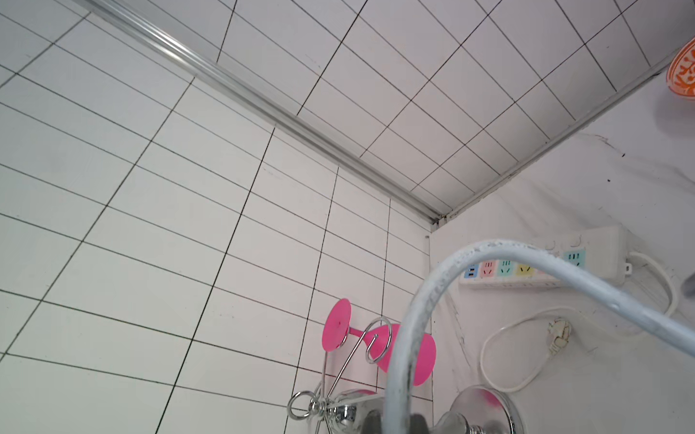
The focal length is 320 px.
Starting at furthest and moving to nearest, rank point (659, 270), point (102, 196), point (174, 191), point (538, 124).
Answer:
point (538, 124)
point (174, 191)
point (102, 196)
point (659, 270)

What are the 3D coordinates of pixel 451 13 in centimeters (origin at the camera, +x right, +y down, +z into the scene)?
(17.2, -30.7, 53.6)

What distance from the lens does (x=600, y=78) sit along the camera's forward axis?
56.5 centimetres

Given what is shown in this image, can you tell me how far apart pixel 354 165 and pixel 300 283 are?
1.015 feet

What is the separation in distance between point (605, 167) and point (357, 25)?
47.1 cm

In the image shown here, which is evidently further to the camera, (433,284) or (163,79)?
(163,79)

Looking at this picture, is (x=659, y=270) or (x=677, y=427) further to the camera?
(x=659, y=270)

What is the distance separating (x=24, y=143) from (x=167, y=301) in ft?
0.81

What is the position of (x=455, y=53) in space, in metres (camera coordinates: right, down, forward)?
(0.196, -0.270, 0.581)

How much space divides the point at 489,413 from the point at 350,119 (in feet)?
1.91

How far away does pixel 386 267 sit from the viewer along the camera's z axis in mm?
715

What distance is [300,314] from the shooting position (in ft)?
1.84

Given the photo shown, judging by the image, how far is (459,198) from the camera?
839 millimetres

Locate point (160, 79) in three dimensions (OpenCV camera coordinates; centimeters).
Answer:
(-31.2, -21.5, 62.5)

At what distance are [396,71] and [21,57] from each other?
53.9cm

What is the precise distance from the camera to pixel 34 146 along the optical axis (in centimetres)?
48.2

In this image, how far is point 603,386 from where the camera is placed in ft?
1.23

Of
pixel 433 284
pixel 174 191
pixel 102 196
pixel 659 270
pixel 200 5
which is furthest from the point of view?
pixel 200 5

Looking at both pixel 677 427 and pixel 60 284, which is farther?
pixel 60 284

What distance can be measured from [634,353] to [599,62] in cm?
46.9

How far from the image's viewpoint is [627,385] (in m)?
0.35

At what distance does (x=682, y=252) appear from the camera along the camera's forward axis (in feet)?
1.19

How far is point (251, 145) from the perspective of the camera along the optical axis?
26.36 inches
